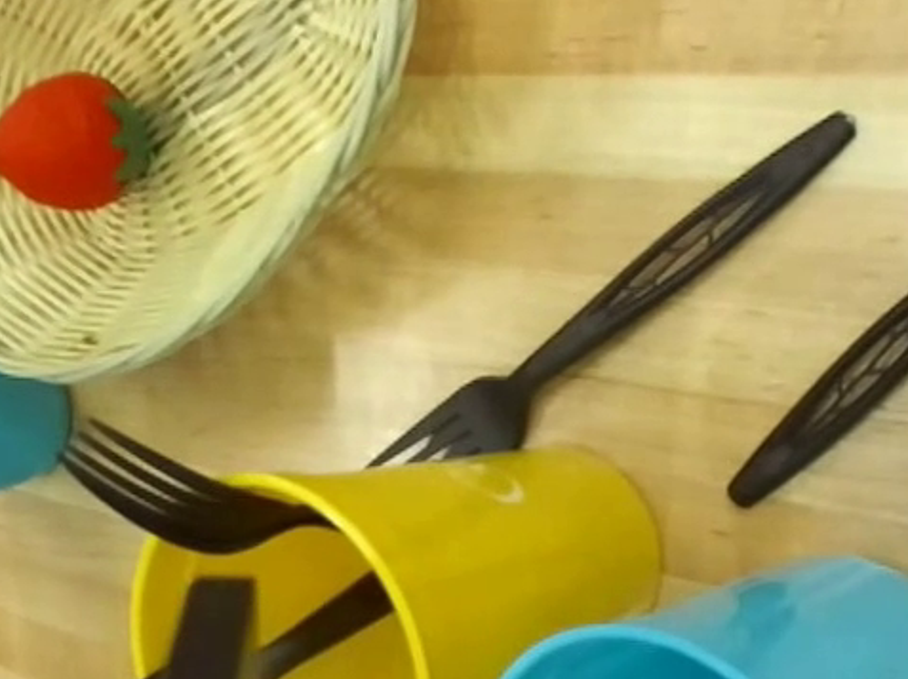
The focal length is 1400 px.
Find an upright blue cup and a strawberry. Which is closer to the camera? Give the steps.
Upright blue cup: pixel (853, 678), depth ≈ 27.5 cm
Strawberry: pixel (58, 145), depth ≈ 44.7 cm
Comparison: 27.5 < 44.7
Closer to the camera: upright blue cup
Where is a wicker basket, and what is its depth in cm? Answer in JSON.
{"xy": [273, 50], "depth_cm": 43.3}
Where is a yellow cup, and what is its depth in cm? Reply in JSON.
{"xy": [530, 563], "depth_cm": 32.4}
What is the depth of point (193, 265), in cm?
45.8
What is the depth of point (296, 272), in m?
0.449
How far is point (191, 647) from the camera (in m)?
0.137
